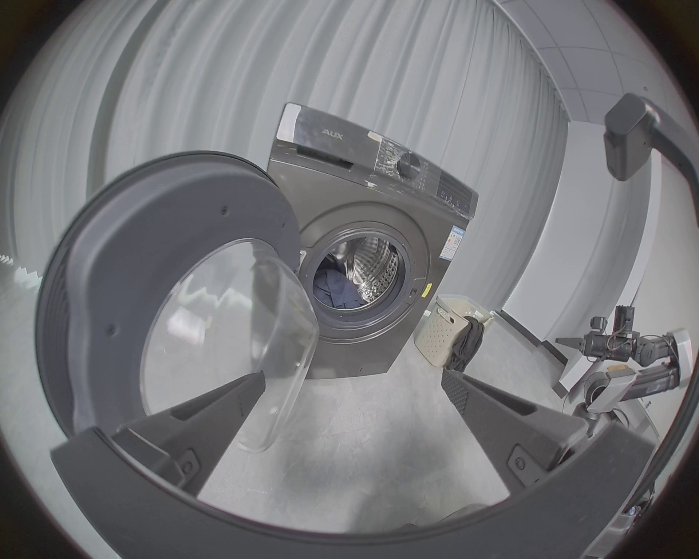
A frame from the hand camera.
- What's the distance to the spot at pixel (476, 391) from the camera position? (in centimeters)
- 6.4 centimetres
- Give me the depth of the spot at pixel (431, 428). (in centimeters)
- 61.6 centimetres
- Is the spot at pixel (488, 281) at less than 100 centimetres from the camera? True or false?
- false
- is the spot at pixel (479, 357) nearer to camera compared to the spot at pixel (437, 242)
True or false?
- false
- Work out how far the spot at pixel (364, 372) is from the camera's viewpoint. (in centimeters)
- 76.7 centimetres
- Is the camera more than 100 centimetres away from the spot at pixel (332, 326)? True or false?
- false
